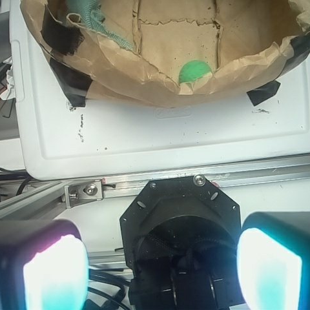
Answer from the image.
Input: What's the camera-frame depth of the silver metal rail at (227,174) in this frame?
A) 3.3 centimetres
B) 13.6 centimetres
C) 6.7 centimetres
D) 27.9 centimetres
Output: D
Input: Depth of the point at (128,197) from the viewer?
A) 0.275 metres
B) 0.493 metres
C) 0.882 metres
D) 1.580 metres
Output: A
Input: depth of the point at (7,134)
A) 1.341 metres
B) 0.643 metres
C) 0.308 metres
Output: C
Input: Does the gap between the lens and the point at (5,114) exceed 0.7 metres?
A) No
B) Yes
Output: A
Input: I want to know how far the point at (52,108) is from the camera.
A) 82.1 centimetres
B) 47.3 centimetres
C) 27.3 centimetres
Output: C
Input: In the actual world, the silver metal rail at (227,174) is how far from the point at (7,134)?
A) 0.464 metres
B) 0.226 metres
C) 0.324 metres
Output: C
